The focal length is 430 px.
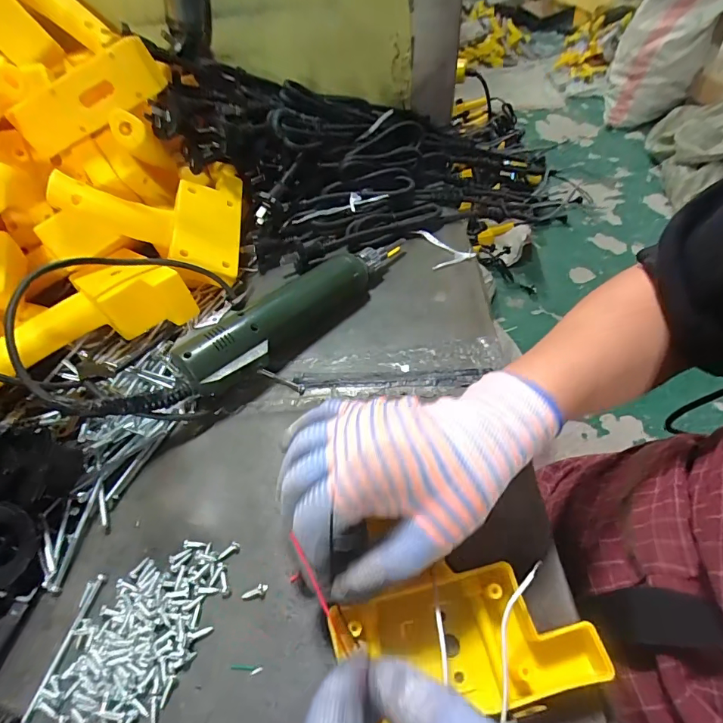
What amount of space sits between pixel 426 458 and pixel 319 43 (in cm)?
65.2

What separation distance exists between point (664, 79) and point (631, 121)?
0.202 metres

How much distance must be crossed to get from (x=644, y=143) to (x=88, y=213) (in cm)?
250.1

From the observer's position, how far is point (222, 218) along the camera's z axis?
417mm

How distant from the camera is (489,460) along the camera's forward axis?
0.205 meters

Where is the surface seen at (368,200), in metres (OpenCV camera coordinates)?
(0.008, -0.177, 0.471)

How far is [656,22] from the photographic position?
2.058 m

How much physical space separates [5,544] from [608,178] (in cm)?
225.9

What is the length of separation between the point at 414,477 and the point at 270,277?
309 mm

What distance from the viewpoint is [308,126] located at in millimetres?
471

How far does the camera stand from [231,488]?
293 millimetres

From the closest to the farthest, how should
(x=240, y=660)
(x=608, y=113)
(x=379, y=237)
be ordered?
1. (x=240, y=660)
2. (x=379, y=237)
3. (x=608, y=113)

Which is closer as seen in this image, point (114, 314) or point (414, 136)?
point (114, 314)

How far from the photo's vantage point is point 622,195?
177.4 cm

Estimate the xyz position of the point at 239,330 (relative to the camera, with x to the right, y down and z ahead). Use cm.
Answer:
(-9.4, -2.4, 33.1)

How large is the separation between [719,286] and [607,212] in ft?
5.846

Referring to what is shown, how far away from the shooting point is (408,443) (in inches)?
8.06

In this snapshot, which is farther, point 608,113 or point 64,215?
point 608,113

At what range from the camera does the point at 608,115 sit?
2.242 meters

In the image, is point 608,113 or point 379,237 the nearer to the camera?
point 379,237

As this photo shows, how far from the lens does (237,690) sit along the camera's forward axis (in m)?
0.224

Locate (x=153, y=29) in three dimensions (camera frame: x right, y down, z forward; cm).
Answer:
(-23.8, -38.0, 49.0)

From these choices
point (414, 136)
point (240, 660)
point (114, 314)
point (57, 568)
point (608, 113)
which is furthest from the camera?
point (608, 113)
